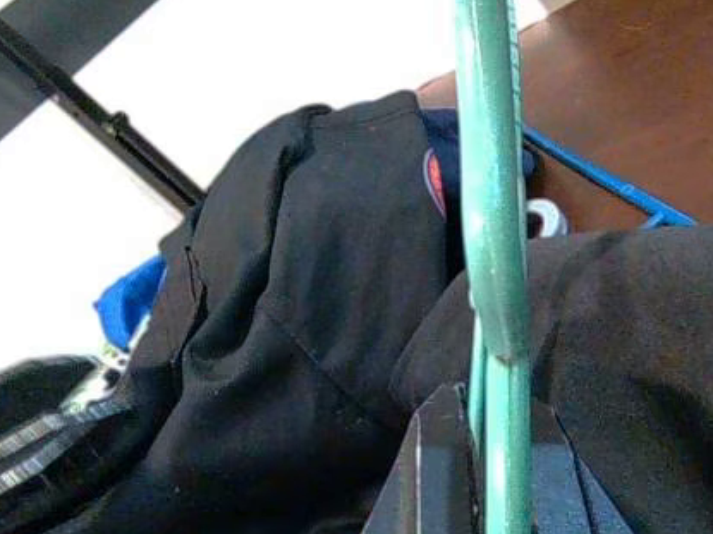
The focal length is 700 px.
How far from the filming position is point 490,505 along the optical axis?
6.8cm

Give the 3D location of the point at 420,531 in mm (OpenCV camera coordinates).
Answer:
(7, 28, 72)

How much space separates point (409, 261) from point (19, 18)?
77.8 cm

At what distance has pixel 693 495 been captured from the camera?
0.107 m

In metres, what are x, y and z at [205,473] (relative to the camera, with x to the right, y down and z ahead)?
(-0.045, 0.062, 0.212)

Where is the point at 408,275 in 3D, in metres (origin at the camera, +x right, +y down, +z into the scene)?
(0.016, 0.003, 0.216)

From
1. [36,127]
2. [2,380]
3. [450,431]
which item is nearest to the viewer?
[450,431]

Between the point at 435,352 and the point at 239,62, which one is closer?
the point at 435,352

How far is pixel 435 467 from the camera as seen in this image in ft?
0.265

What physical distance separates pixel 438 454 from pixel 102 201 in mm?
929

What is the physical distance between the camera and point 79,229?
37.06 inches

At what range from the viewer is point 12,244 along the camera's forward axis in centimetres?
92.1

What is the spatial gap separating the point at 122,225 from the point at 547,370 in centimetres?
89.2

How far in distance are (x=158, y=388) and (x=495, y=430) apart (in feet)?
0.644

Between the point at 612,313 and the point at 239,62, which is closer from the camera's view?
the point at 612,313

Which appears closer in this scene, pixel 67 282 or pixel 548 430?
pixel 548 430

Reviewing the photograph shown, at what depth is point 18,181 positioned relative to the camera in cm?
90.6

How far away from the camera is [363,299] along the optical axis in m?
0.212

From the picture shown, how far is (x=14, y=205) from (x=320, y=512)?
0.828 m

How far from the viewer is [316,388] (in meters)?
0.203

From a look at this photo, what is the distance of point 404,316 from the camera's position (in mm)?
205

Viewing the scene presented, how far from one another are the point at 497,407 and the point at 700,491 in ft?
0.200

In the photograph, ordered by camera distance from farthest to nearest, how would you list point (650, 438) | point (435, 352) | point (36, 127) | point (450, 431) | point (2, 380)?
point (36, 127), point (2, 380), point (435, 352), point (650, 438), point (450, 431)
